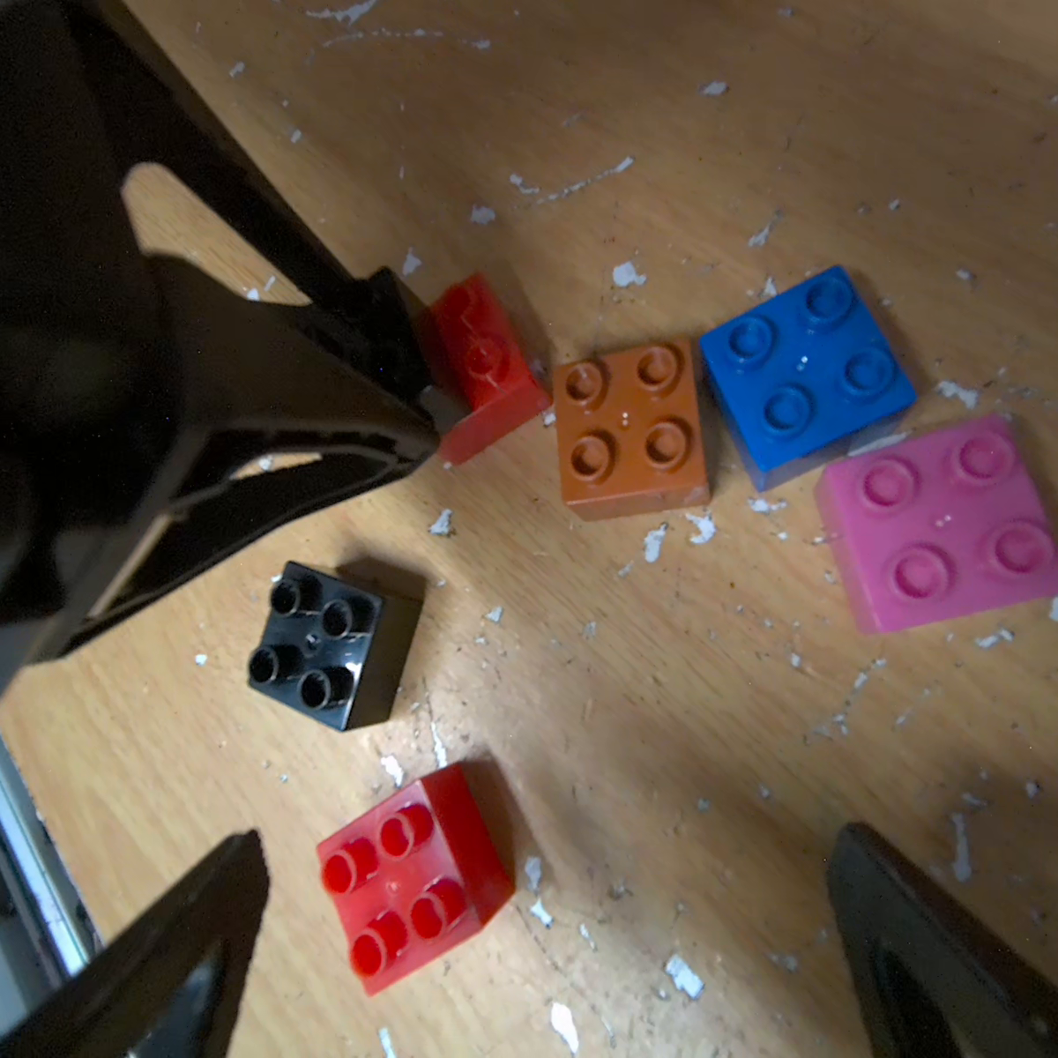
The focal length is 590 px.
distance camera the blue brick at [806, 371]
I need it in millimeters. 120 millimeters.
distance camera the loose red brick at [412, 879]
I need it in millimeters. 127 millimeters.
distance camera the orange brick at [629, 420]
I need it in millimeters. 129 millimeters.
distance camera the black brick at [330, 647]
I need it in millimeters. 144 millimeters.
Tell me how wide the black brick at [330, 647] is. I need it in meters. 0.036 meters.
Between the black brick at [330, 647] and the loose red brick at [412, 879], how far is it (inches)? 2.0 inches.
